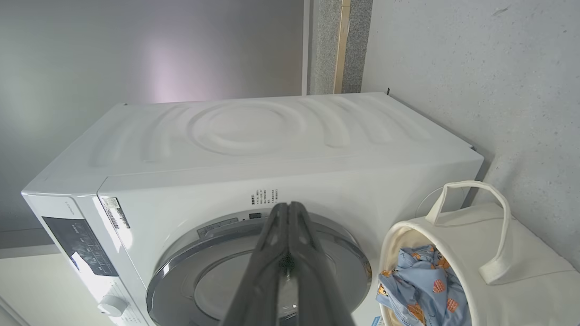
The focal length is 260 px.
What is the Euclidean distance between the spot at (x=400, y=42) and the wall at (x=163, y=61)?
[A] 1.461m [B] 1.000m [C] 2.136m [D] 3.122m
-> [B] 1.000m
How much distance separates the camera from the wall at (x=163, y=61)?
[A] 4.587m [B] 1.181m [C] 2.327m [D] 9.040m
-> [B] 1.181m
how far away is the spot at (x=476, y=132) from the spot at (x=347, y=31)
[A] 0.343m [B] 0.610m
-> [B] 0.610m
